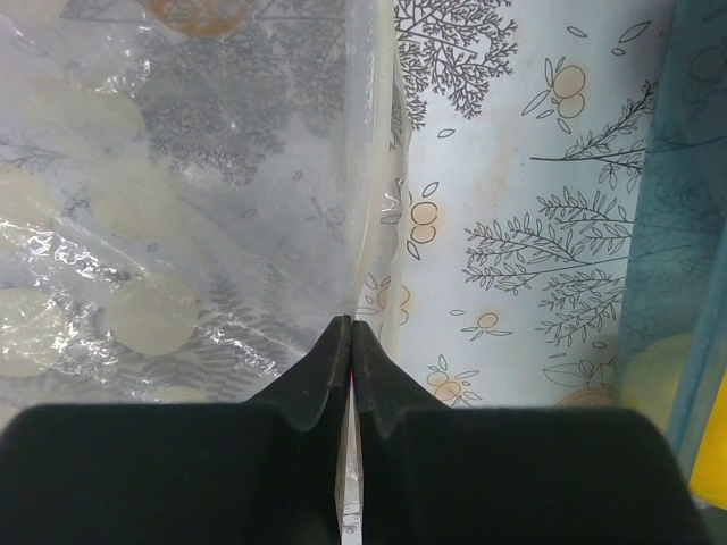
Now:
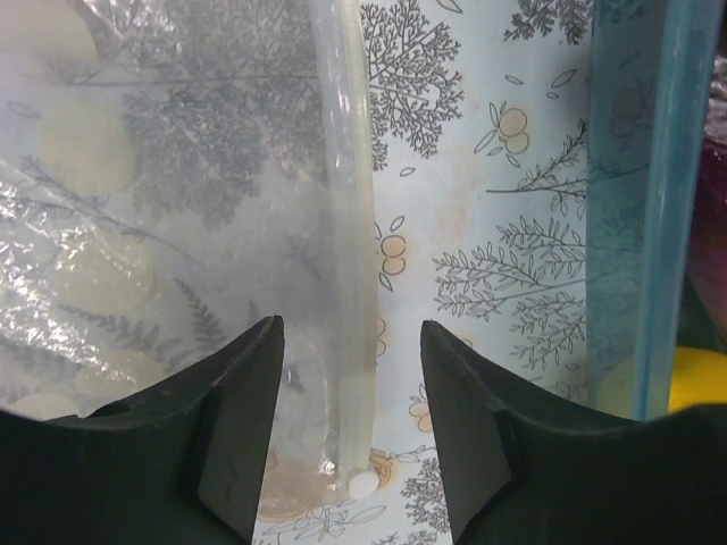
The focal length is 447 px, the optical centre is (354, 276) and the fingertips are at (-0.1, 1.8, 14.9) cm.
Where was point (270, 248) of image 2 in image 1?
[292, 209]
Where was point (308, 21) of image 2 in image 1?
out of view
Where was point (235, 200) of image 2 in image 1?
[257, 156]
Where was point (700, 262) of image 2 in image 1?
out of view
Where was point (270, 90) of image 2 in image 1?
[301, 34]
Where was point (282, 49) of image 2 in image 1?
out of view
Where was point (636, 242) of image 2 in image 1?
[691, 222]
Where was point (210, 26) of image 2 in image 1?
out of view
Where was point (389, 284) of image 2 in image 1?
[416, 253]
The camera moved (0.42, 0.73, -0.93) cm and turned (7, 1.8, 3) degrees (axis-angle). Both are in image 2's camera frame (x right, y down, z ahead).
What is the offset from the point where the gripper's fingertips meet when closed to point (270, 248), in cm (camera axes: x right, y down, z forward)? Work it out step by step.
In image 1: (292, 209)
Lens distortion: small
Without the rotation = (292, 209) rotated by (-7, -1.8, -3) degrees = (276, 268)
Disparity in y = 268 - 248 = 20 px
Pixels from centre = 268 - 276 = -8 px
Depth = (focal length * move down - pixels from centre * move ahead) / disparity = (447 * 0.73 - (-8) * (-0.93)) / 20 = (326.31 - 7.44) / 20 = 318.87 / 20 = 15.9 cm
Right of the camera = (x - centre x) * depth / focal length = (270 - 354) * 15.9 / 447 = -3.0 cm
Down from the camera = (y - centre y) * depth / focal length = (248 - 276) * 15.9 / 447 = -1.0 cm
From the fingertips = (right, down, depth) - fingertips = (-3.0, -1.0, 15.9) - (-0.1, 1.8, 14.9) = (-2.9, -2.8, 1.0) cm
Between the fingers? no
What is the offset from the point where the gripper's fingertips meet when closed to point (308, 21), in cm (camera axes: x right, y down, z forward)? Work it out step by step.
In image 1: out of view, so can't triangulate
Depth by eye ≈ 13.6 cm
Right of the camera = (x - centre x) * depth / focal length = (308 - 354) * 13.6 / 447 = -1.4 cm
Down from the camera = (y - centre y) * depth / focal length = (21 - 276) * 13.6 / 447 = -7.8 cm
From the fingertips = (right, down, depth) - fingertips = (-1.4, -7.8, 13.6) - (-0.1, 1.8, 14.9) = (-1.3, -9.6, -1.3) cm
Between the fingers? no
